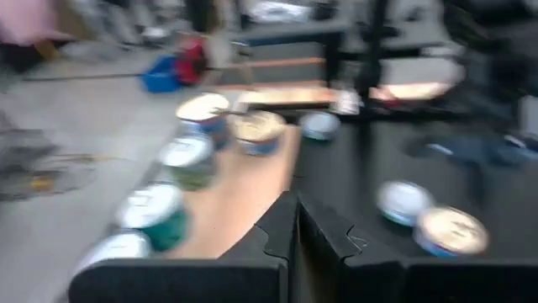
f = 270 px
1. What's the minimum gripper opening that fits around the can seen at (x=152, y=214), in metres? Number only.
0.097
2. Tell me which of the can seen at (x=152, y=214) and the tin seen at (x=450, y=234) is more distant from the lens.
tin
